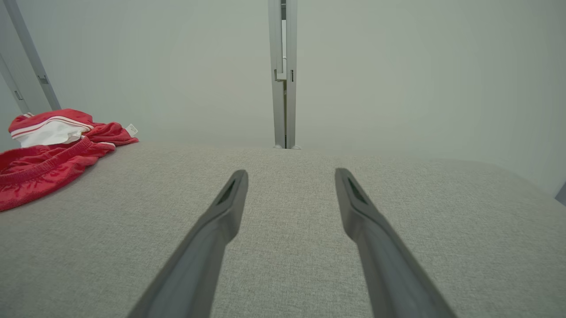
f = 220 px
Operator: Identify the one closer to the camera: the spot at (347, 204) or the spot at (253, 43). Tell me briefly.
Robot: The spot at (347, 204) sits closer.
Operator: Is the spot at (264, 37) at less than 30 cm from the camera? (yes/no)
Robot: no
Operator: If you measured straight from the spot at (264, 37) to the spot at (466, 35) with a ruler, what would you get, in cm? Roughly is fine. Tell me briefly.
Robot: Best guess: 55 cm.
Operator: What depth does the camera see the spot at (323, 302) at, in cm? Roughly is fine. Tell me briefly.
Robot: It's 20 cm away.
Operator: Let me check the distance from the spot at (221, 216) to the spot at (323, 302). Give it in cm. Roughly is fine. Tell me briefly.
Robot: The distance is about 17 cm.
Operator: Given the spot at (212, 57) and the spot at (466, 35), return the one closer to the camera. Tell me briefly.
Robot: The closer one is the spot at (466, 35).
